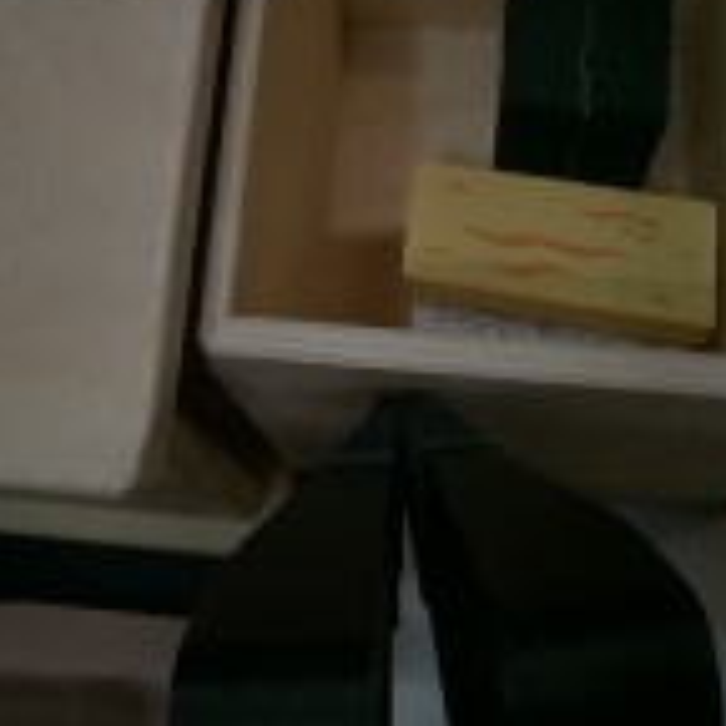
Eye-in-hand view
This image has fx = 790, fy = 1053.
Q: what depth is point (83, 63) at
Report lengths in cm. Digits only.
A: 14.7
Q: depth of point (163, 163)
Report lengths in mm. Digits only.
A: 141
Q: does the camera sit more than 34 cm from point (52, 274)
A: nope
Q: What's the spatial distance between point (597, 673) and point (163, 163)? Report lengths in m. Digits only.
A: 0.101
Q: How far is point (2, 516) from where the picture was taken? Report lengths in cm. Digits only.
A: 24.1
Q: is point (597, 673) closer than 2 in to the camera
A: nope
